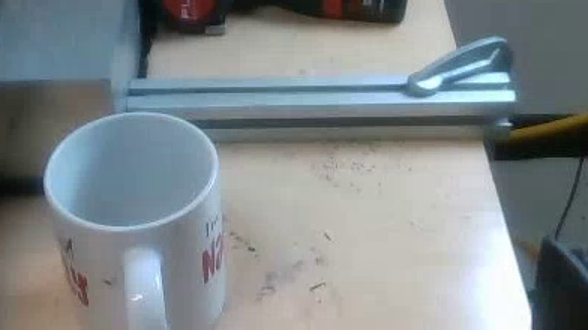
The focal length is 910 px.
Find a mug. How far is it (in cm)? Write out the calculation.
Pixel: (137, 245)
Opposite edges: (65, 270), (225, 230)
Apparent size = √((225 - 65)² + (270 - 230)²) = 165 px
Real size ≈ 7.9 cm
Distance = focal length × real size / apparent size = 910 × 7.9 / 165 = 43.6 cm
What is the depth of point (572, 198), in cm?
167.3
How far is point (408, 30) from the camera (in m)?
0.679
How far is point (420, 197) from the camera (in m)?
0.545
